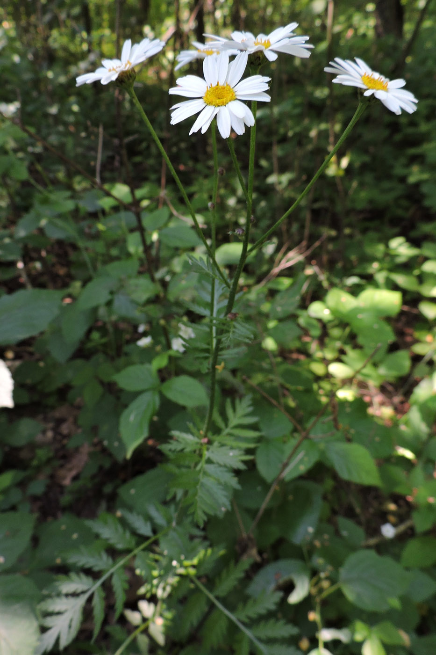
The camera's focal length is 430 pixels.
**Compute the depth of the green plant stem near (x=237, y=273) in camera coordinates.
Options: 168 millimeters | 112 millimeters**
168 millimeters

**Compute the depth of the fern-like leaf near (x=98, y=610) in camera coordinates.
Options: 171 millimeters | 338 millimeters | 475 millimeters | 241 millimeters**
241 millimeters

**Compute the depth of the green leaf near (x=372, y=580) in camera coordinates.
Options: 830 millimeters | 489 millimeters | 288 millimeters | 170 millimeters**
288 millimeters

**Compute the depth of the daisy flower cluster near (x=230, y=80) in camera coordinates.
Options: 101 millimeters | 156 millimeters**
156 millimeters

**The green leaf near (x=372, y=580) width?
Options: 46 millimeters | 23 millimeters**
46 millimeters

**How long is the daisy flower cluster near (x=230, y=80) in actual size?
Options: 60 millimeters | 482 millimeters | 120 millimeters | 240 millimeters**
120 millimeters

